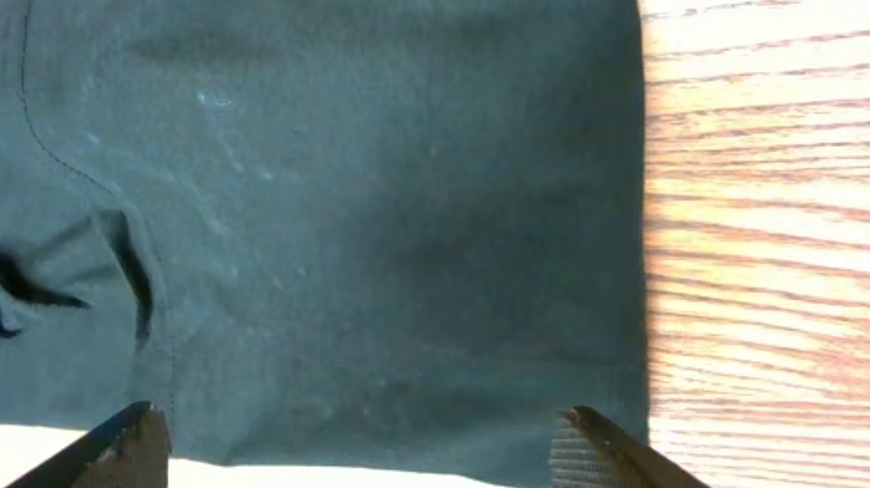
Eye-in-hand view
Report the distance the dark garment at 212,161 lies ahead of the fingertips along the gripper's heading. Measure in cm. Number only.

12.8

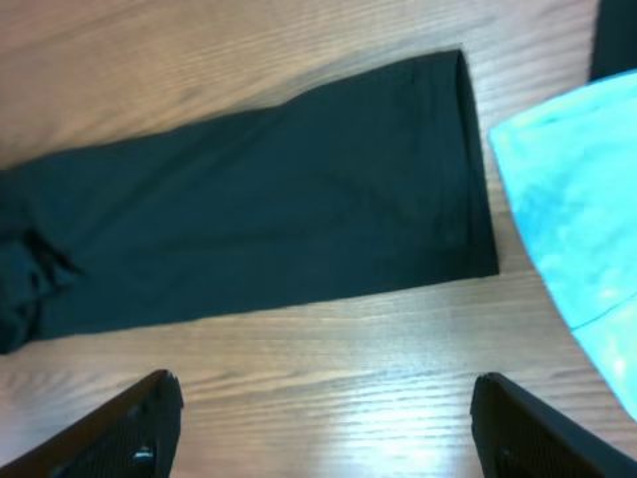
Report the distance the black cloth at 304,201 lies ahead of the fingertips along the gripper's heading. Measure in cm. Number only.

29.5

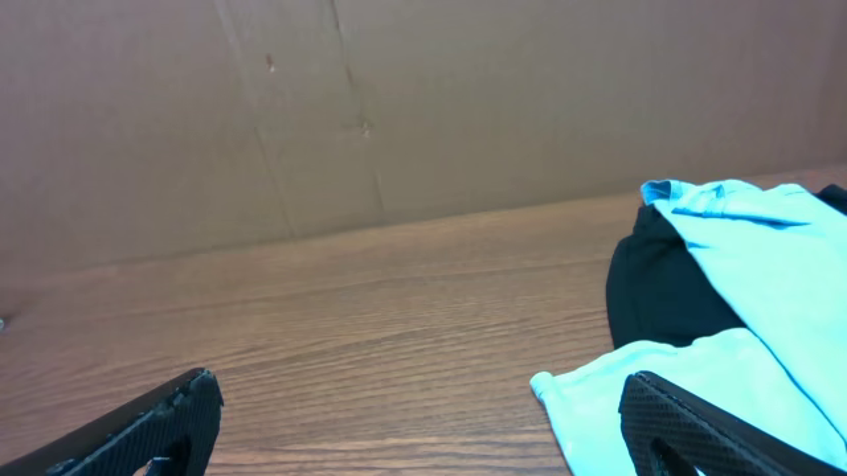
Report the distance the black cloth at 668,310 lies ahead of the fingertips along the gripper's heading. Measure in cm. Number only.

23.6

